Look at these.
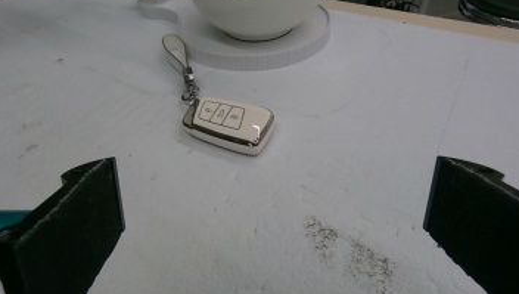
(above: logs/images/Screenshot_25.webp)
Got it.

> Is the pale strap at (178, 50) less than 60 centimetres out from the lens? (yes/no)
yes
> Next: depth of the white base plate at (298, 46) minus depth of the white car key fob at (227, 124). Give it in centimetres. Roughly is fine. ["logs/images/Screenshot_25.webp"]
8 centimetres
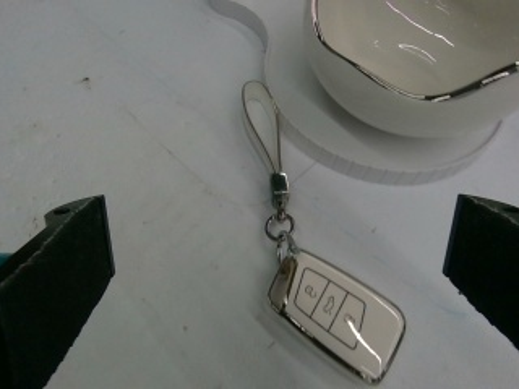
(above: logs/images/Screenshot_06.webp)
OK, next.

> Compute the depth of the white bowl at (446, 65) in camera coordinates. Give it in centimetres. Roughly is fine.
23 centimetres
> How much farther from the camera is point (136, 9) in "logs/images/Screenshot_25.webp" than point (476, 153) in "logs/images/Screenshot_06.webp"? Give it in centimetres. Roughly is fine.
20 centimetres
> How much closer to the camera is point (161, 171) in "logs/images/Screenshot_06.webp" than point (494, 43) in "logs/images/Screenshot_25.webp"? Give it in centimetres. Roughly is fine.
11 centimetres
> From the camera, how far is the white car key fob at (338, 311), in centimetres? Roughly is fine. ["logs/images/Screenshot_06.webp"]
17 centimetres
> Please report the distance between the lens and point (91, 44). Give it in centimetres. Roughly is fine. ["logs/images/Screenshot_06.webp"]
27 centimetres
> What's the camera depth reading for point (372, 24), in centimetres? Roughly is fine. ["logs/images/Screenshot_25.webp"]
37 centimetres
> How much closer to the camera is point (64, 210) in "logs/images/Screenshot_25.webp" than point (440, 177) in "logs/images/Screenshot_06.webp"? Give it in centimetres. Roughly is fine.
16 centimetres
